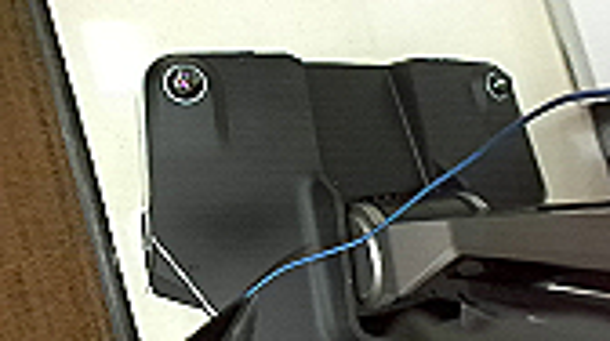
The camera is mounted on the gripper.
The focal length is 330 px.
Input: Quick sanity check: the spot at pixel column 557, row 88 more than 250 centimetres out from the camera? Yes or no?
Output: No
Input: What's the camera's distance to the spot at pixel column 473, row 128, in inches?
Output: 22.9 inches
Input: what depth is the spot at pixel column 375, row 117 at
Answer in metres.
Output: 0.548 metres
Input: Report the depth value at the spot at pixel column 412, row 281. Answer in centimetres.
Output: 32.3 centimetres
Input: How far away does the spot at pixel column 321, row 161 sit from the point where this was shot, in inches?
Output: 19.4 inches
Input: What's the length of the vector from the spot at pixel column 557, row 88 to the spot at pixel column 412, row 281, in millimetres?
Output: 1102 millimetres
